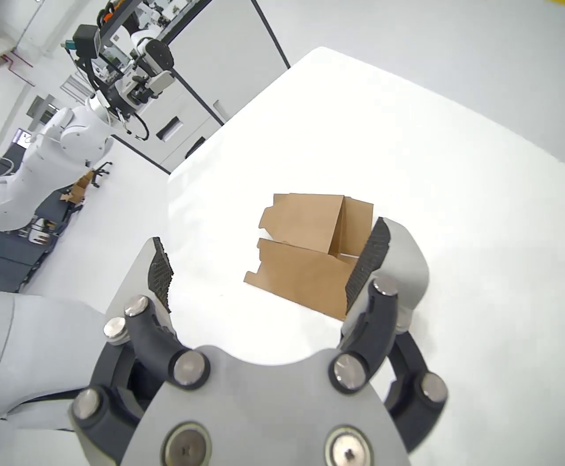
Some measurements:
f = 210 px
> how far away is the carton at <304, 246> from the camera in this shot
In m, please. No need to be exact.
0.27m, roughly.
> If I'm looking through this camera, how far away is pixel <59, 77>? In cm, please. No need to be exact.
437cm or so.
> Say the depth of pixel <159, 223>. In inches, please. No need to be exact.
About 80in.
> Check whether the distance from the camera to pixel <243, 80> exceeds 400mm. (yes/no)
Yes
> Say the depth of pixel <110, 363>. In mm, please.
Approximately 70mm.
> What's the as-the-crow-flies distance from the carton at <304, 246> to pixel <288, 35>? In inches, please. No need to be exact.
Estimated: 122in.
